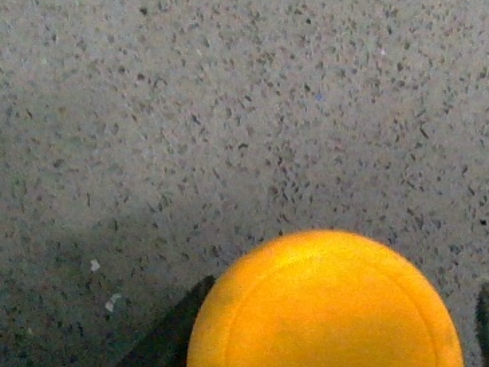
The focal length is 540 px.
**Question:** How far is the yellow button near (x=326, y=364) from the end effector fingertips?
**Answer:** 29 mm

